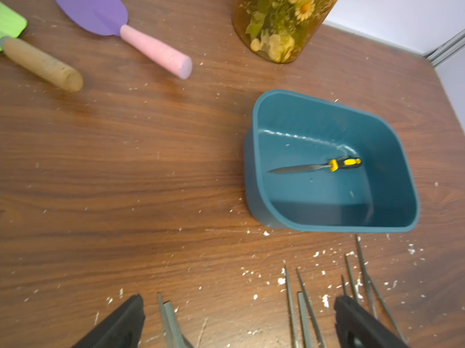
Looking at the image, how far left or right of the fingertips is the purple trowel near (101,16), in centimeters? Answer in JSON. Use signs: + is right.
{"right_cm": -17.9}
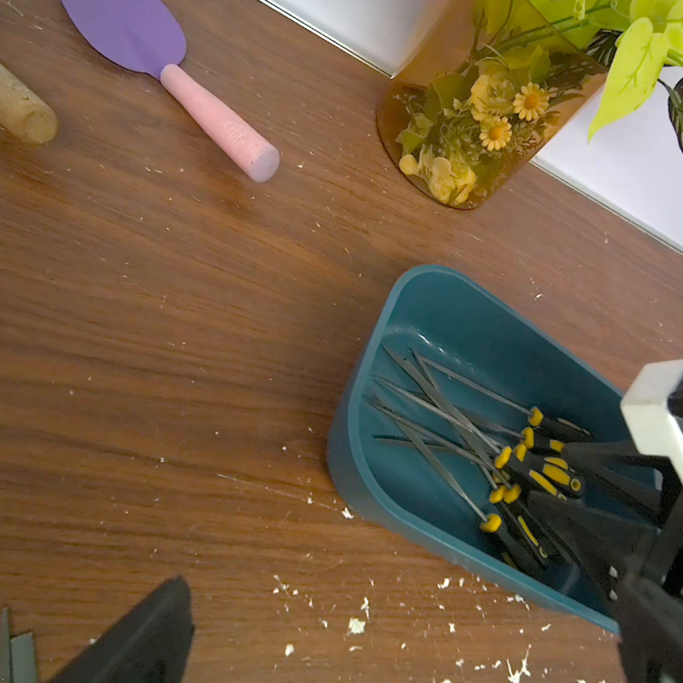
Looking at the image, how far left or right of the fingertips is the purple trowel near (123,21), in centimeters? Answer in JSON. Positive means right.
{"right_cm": -19.8}
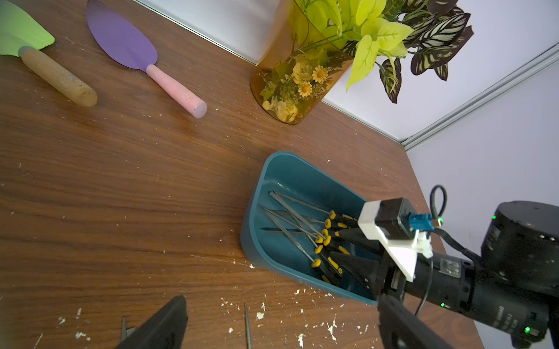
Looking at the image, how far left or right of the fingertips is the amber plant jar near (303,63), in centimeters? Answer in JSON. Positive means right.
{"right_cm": 4.1}
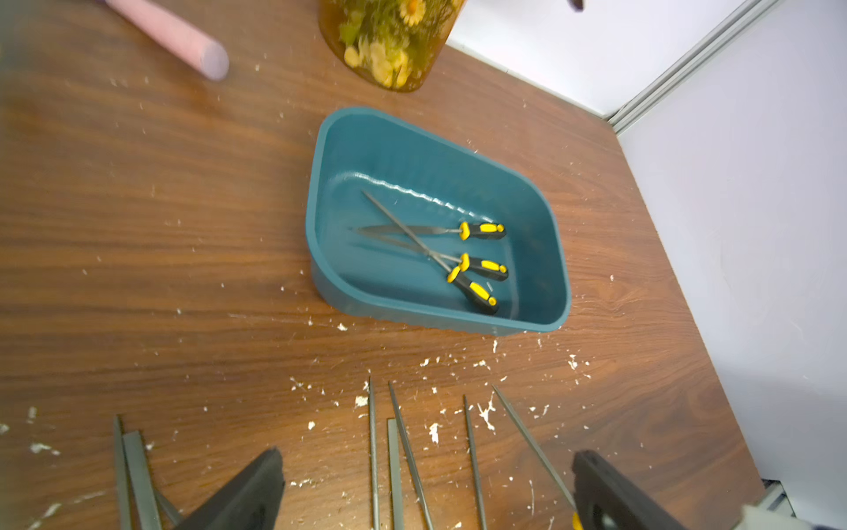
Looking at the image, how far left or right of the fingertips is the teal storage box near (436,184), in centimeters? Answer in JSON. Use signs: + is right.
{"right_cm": 1.4}
